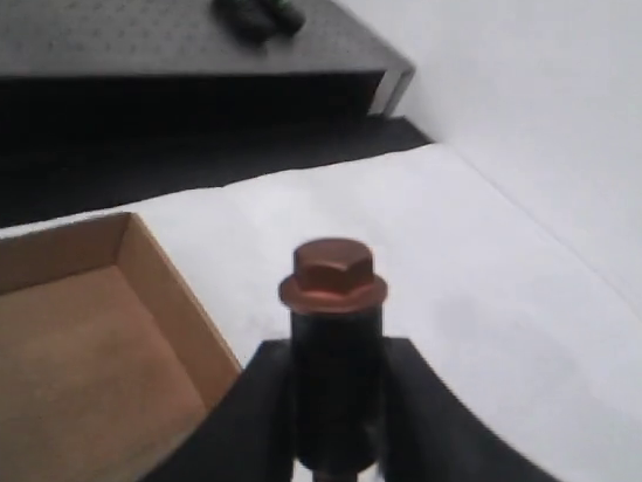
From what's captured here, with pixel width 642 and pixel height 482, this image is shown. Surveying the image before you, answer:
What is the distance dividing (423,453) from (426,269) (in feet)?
1.410

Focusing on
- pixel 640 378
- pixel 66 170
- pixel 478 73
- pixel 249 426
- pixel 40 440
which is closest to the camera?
pixel 249 426

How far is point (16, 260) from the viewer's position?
0.322 meters

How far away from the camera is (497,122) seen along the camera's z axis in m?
0.648

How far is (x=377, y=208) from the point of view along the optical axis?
524 millimetres

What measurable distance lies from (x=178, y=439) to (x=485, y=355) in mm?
256

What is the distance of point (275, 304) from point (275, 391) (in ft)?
1.026

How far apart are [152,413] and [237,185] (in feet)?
0.670

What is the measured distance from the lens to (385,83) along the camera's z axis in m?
0.636

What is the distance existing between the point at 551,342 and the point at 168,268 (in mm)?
343

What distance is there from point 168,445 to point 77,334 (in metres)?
0.083

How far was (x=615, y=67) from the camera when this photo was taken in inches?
21.89

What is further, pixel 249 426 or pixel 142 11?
pixel 142 11

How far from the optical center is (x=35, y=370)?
30.7 cm

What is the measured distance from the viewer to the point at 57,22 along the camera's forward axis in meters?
0.411

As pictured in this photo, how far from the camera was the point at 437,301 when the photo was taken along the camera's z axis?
0.479 m

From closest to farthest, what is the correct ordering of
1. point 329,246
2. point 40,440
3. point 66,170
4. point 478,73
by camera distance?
point 329,246, point 40,440, point 66,170, point 478,73

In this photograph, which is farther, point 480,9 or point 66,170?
point 480,9

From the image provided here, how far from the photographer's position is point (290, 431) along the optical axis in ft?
0.350

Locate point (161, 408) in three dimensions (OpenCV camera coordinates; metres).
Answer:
(-0.088, 0.093, 0.322)

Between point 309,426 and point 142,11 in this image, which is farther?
point 142,11

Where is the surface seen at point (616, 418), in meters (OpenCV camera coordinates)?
(0.243, 0.145, 0.479)

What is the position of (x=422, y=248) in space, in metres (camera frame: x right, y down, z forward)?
(0.092, 0.007, 0.515)
